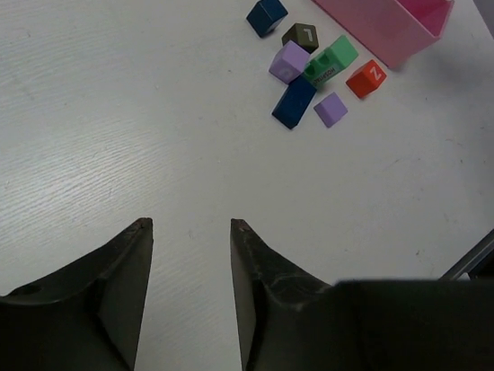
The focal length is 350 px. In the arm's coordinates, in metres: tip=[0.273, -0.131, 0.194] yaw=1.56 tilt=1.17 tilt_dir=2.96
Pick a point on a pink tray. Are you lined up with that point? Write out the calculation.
Pink tray: pixel (390, 7)
Going straight down, the gripper lands at: (121, 253)
Gap right in the image ≈ 0.290 m
Gap up in the image ≈ 0.294 m
Image right, in the arm's axes = (cos(yaw), sin(yaw)) = (cos(1.56), sin(1.56)) = (0.011, 1.000)
Image up, in the arm's axes = (-sin(yaw), cos(yaw)) = (-1.000, 0.011)
Move = gap right · image right + gap up · image up = 0.290 · (0.011, 1.000) + 0.294 · (-1.000, 0.011) = (-0.291, 0.293) m
Target = tip + move = (0.273, -0.131) + (-0.291, 0.293) = (-0.018, 0.162) m
Distance to move = √((-0.291)² + 0.293²) = 0.413 m
Lined up (within 0.02 m)? 0.413 ≥ 0.02, so no
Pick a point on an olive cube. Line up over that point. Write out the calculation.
Olive cube: pixel (302, 34)
Going straight down, the gripper lands at: (121, 253)
Gap right in the image ≈ 0.185 m
Gap up in the image ≈ 0.252 m
Image right, in the arm's axes = (cos(yaw), sin(yaw)) = (cos(1.56), sin(1.56)) = (0.011, 1.000)
Image up, in the arm's axes = (-sin(yaw), cos(yaw)) = (-1.000, 0.011)
Move = gap right · image right + gap up · image up = 0.185 · (0.011, 1.000) + 0.252 · (-1.000, 0.011) = (-0.250, 0.188) m
Target = tip + move = (0.273, -0.131) + (-0.250, 0.188) = (0.023, 0.057) m
Distance to move = √((-0.250)² + 0.188²) = 0.313 m
Lined up already (within 0.02 m)? 0.313 ≥ 0.02, so no
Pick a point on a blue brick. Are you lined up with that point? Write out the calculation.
Blue brick: pixel (295, 100)
Going straight down, the gripper lands at: (121, 253)
Gap right in the image ≈ 0.182 m
Gap up in the image ≈ 0.176 m
Image right, in the arm's axes = (cos(yaw), sin(yaw)) = (cos(1.56), sin(1.56)) = (0.011, 1.000)
Image up, in the arm's axes = (-sin(yaw), cos(yaw)) = (-1.000, 0.011)
Move = gap right · image right + gap up · image up = 0.182 · (0.011, 1.000) + 0.176 · (-1.000, 0.011) = (-0.174, 0.184) m
Target = tip + move = (0.273, -0.131) + (-0.174, 0.184) = (0.099, 0.053) m
Distance to move = √((-0.174)² + 0.184²) = 0.253 m
Lined up (within 0.02 m)? 0.253 ≥ 0.02, so no
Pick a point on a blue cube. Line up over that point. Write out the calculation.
Blue cube: pixel (268, 13)
Going straight down, the gripper lands at: (121, 253)
Gap right in the image ≈ 0.140 m
Gap up in the image ≈ 0.268 m
Image right, in the arm's axes = (cos(yaw), sin(yaw)) = (cos(1.56), sin(1.56)) = (0.011, 1.000)
Image up, in the arm's axes = (-sin(yaw), cos(yaw)) = (-1.000, 0.011)
Move = gap right · image right + gap up · image up = 0.140 · (0.011, 1.000) + 0.268 · (-1.000, 0.011) = (-0.266, 0.143) m
Target = tip + move = (0.273, -0.131) + (-0.266, 0.143) = (0.007, 0.012) m
Distance to move = √((-0.266)² + 0.143²) = 0.302 m
Lined up already (within 0.02 m)? 0.302 ≥ 0.02, so no
